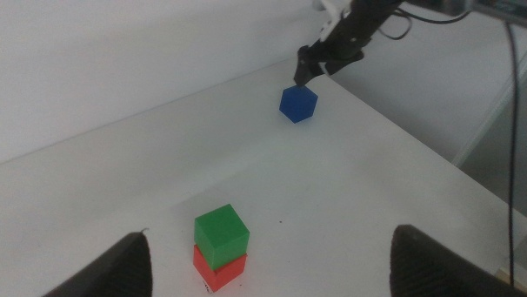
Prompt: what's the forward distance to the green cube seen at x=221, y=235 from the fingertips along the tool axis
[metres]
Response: Approximately 0.300 m.

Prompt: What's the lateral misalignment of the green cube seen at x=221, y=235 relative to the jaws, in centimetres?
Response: Left: 4.6 cm.

